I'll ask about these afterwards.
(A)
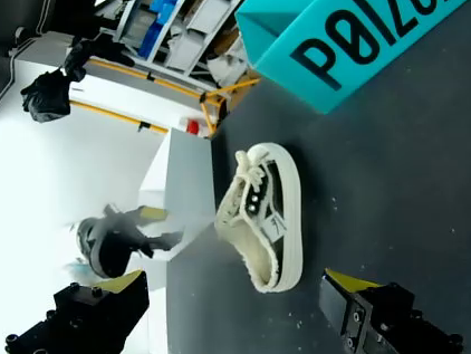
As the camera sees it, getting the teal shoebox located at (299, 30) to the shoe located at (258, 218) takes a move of 1.8 inches to the left, 9.3 inches down and 4.1 inches forward.
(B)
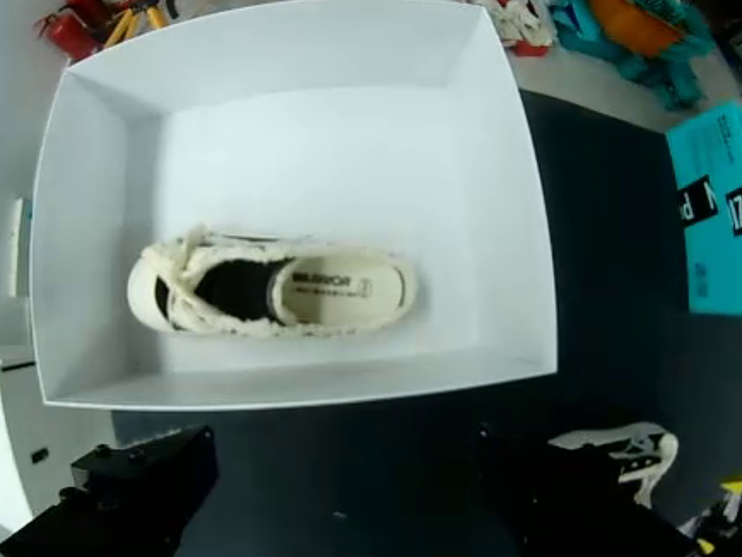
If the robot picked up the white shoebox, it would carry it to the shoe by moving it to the left in the frame.
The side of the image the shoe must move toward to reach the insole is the right.
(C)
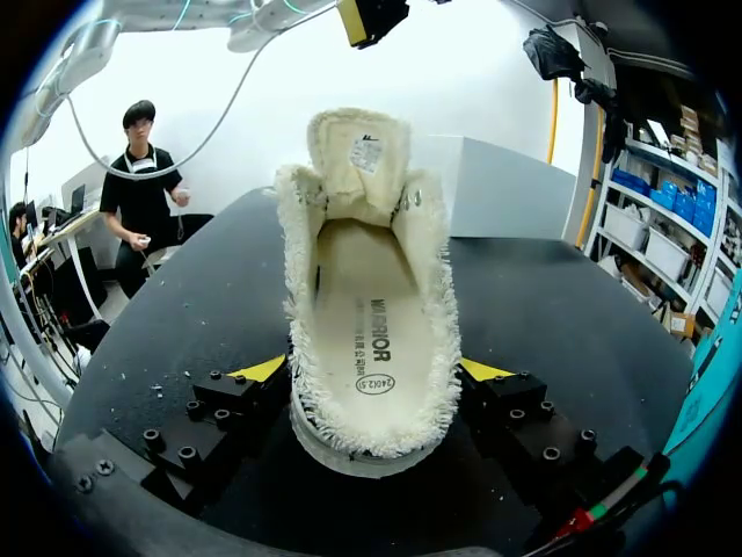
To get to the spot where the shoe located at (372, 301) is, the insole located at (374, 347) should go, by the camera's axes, 0.0 inches to the left, 0.8 inches up and 1.0 inches forward.
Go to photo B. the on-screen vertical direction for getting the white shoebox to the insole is down
